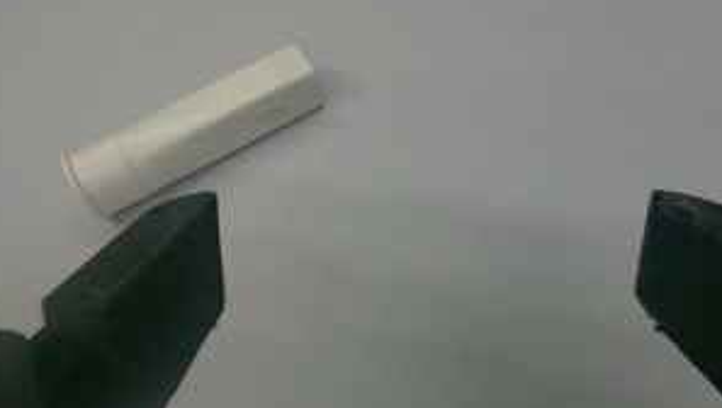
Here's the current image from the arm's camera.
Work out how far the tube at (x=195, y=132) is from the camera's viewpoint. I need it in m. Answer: Around 0.178 metres.
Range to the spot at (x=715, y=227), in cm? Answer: Close to 7.8 centimetres.
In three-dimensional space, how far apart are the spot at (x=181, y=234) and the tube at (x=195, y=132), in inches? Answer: I get 4.1 inches.
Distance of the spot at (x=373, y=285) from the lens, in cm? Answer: The depth is 16.1 centimetres.
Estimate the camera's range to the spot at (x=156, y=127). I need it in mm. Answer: I'd say 177 millimetres.
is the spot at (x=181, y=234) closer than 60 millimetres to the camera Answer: nope
